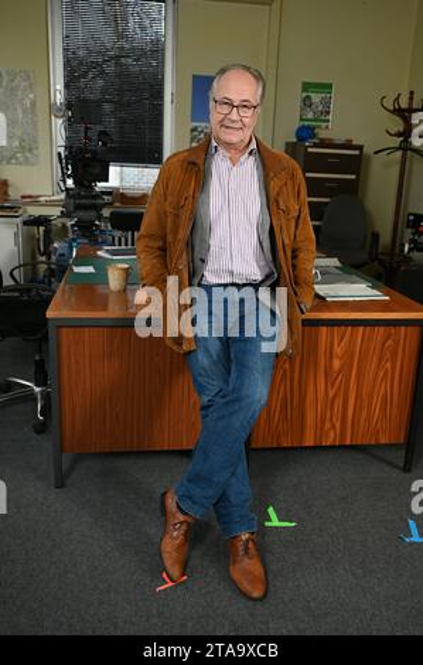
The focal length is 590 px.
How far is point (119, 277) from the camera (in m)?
2.284
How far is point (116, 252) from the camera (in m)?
2.986
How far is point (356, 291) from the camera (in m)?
2.381
